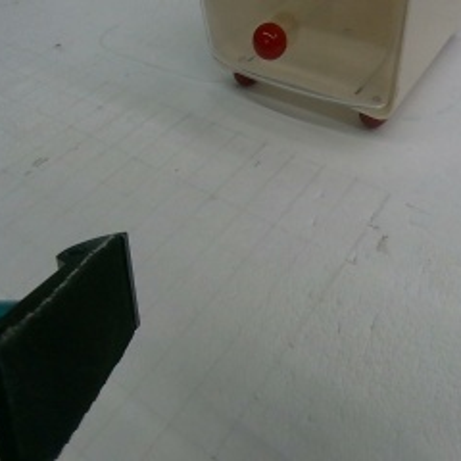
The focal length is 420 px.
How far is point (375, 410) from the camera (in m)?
0.146
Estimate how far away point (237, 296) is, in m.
0.177
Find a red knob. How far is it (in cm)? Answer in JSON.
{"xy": [269, 39], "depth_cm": 20.3}
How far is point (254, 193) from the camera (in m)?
0.216
